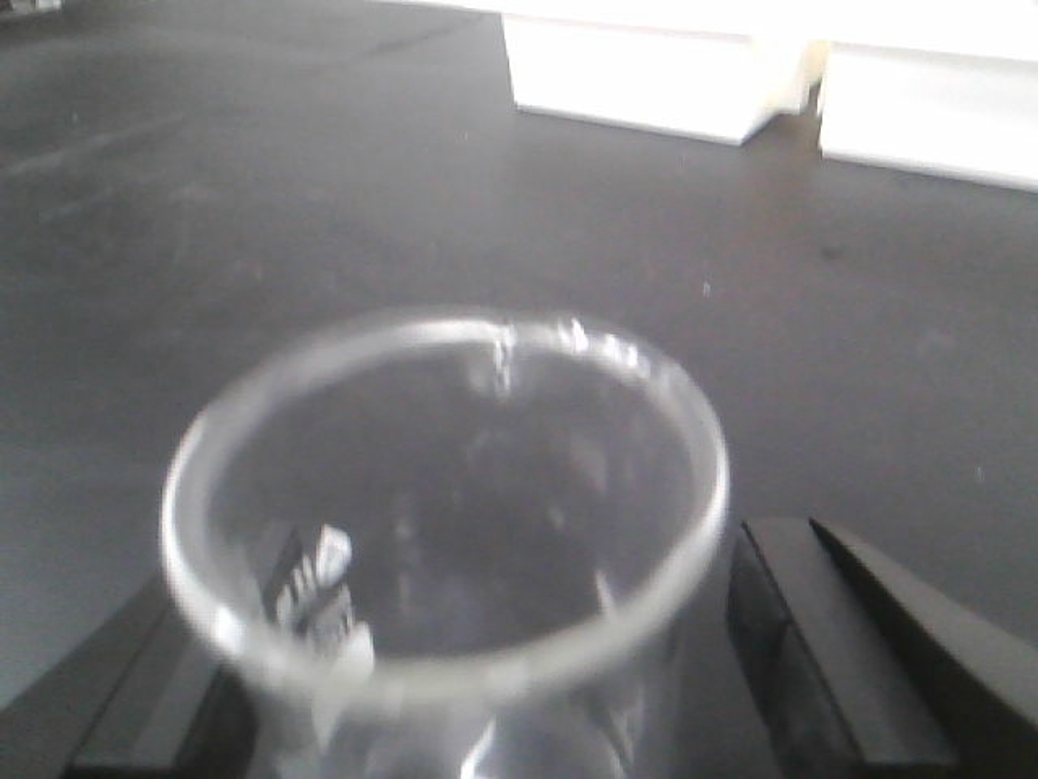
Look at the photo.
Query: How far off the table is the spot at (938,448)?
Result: 0.0 inches
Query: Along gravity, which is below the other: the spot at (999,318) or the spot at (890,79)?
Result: The spot at (999,318)
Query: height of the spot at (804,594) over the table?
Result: 2.2 inches
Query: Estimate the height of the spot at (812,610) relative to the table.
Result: 2.2 inches
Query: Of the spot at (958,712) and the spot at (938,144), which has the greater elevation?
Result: The spot at (958,712)
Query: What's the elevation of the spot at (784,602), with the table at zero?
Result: 2.2 inches
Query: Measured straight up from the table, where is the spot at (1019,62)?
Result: 2.4 inches
